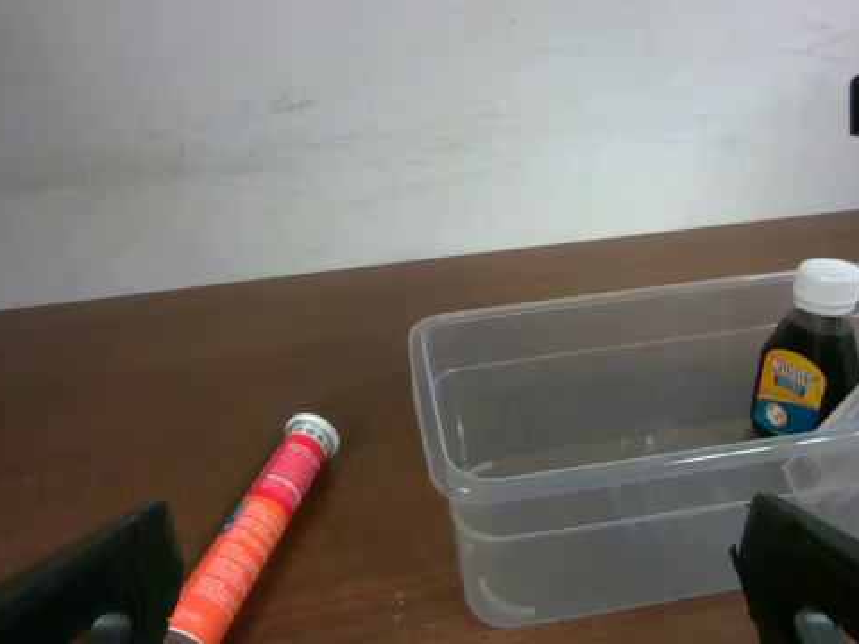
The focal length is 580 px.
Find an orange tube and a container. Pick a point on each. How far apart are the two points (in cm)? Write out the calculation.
Orange tube: at (215, 591), depth ≈ 25.9 cm
Container: at (620, 444), depth ≈ 36.5 cm
Offset in the image plane ≈ 21.4 cm
Depth offset = 36.5 - 25.9 = 10.6 cm
Straight-line distance = sqrt(offset in the image plane^2 + depth offset^2) = sqrt(21.4^2 + 10.6^2) = 23.9 cm
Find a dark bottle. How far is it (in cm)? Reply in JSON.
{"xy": [807, 360], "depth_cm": 31.5}
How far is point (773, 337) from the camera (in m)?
0.333
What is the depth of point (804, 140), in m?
0.653
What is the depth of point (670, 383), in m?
0.357
